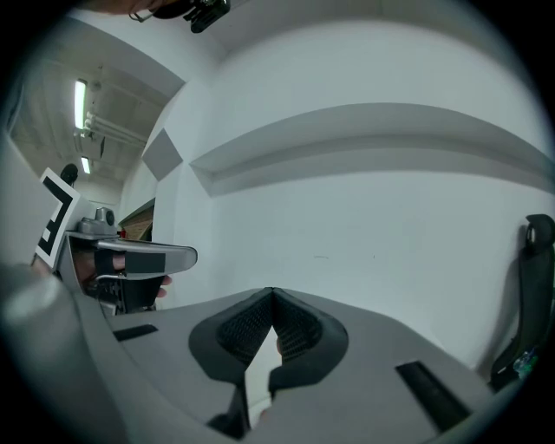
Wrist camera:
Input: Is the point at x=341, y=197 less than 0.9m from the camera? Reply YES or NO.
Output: YES
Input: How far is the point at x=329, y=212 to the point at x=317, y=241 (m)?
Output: A straight line from the point at x=329, y=212 to the point at x=317, y=241 would be 0.109m long.
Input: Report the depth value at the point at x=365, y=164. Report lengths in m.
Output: The estimated depth of the point at x=365, y=164 from the camera is 0.392m.
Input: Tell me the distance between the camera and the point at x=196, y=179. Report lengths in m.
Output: The distance from the camera to the point at x=196, y=179 is 0.621m.
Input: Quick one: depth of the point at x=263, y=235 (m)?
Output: The picture puts the point at x=263, y=235 at a depth of 0.527m.
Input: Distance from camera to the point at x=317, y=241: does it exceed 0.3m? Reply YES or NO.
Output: YES
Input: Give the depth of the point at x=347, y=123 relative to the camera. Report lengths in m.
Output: In this image, the depth of the point at x=347, y=123 is roughly 0.352m.
